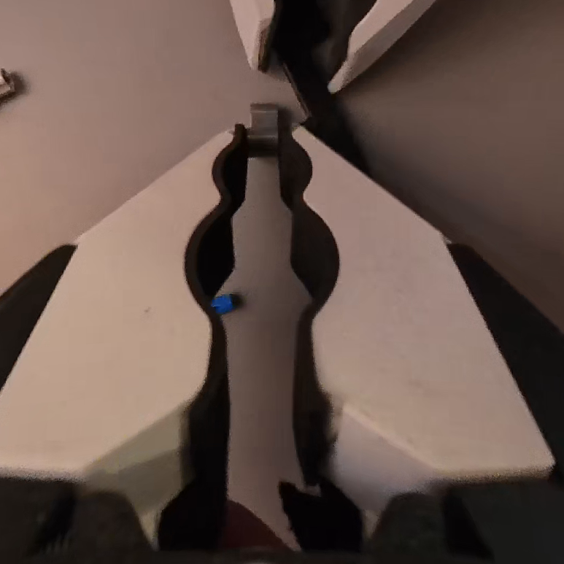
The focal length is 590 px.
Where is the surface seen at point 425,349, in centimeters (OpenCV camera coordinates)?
(1.9, 0.7, 8.0)

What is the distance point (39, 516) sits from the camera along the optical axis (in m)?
0.06

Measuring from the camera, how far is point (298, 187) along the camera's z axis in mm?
115

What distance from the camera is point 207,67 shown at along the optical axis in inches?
6.39

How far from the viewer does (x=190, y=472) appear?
7.8 centimetres

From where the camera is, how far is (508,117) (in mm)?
166

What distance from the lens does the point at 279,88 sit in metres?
0.16

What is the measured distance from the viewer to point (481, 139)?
0.17 meters

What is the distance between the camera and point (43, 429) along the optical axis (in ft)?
0.23

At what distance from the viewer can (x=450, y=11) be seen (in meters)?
0.16
